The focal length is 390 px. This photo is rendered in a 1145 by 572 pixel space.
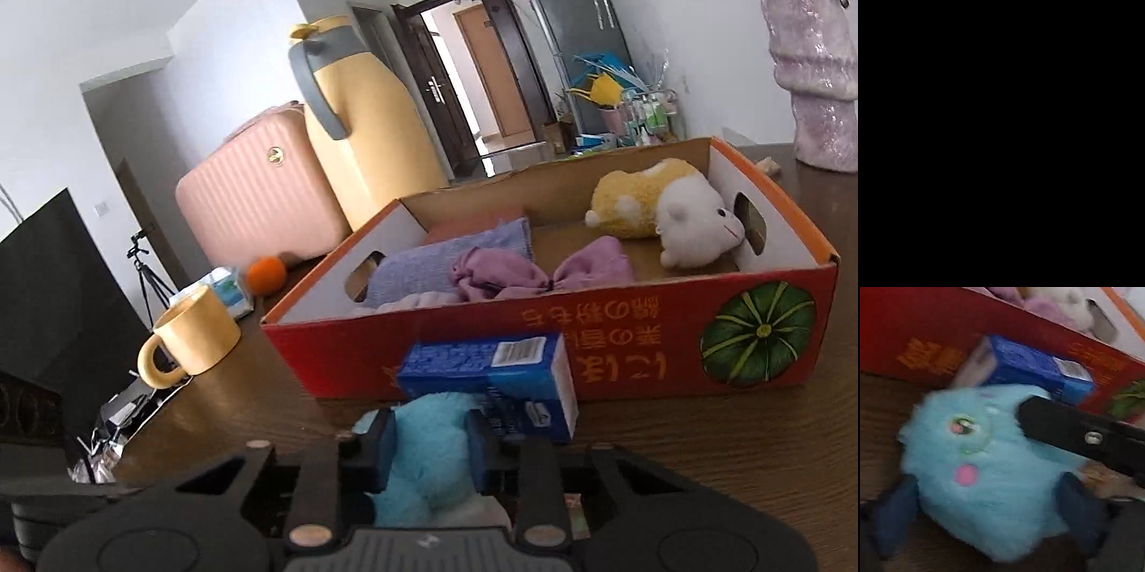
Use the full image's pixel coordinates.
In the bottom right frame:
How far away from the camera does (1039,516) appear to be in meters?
0.155

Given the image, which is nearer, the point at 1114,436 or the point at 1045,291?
the point at 1114,436

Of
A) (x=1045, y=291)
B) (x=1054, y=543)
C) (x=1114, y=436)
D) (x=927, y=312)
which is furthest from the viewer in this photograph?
(x=1045, y=291)

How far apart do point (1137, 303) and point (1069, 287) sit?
55.5cm

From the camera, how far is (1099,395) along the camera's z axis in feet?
0.951

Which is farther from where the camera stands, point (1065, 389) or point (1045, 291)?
point (1045, 291)

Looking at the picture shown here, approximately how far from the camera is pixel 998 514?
0.497 feet

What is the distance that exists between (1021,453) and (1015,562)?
0.058 meters

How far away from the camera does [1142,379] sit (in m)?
0.292

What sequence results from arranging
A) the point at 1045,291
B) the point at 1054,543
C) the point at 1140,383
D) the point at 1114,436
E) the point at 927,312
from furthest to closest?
1. the point at 1045,291
2. the point at 1140,383
3. the point at 1054,543
4. the point at 927,312
5. the point at 1114,436

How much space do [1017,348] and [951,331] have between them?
1.45 inches

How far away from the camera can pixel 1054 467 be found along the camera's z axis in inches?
6.42

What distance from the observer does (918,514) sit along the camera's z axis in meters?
0.169

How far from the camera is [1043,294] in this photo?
36.5 centimetres

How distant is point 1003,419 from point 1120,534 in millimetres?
91

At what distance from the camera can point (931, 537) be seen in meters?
0.165

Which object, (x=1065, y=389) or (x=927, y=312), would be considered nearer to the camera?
(x=927, y=312)

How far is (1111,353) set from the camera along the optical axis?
25.1 centimetres

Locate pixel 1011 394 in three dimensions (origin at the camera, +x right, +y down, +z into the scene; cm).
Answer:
(0.4, -1.6, 18.0)

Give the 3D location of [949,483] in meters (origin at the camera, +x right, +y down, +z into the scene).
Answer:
(-0.021, 0.021, 0.155)

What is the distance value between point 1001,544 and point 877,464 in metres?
0.067

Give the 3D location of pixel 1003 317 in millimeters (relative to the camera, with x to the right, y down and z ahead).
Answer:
(1, -57, 197)
